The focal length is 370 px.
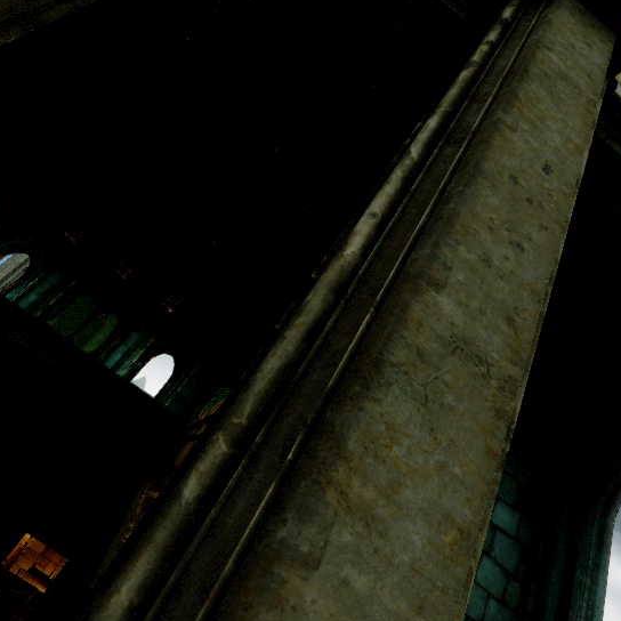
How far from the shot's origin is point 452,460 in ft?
3.28

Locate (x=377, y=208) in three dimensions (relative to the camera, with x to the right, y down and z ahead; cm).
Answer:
(26, -40, 143)

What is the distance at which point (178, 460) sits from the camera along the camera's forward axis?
5.33 m

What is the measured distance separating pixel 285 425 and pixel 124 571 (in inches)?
19.2

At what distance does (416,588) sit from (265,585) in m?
0.36

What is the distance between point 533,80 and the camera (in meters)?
1.83

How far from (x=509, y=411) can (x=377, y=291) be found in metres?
0.54

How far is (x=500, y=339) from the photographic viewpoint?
3.94ft

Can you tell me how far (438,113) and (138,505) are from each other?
318cm

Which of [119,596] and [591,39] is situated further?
[591,39]

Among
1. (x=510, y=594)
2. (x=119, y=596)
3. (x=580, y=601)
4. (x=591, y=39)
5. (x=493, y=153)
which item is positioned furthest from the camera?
(x=510, y=594)

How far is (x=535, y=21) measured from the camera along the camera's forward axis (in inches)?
86.9

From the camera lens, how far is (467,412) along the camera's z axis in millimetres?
1066

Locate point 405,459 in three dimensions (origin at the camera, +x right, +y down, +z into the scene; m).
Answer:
(0.24, 0.38, 0.95)

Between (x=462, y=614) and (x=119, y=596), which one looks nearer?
(x=119, y=596)

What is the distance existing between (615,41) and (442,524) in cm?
322

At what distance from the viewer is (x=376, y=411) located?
0.97 metres

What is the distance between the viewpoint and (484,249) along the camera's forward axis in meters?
1.31

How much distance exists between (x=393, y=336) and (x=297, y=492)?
0.48m

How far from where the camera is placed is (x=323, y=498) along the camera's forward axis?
851 millimetres

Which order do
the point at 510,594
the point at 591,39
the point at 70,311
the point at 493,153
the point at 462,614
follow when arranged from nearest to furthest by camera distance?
the point at 462,614, the point at 493,153, the point at 591,39, the point at 510,594, the point at 70,311

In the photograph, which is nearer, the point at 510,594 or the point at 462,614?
the point at 462,614

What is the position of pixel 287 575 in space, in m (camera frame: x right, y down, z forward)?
(-0.05, 0.56, 0.78)
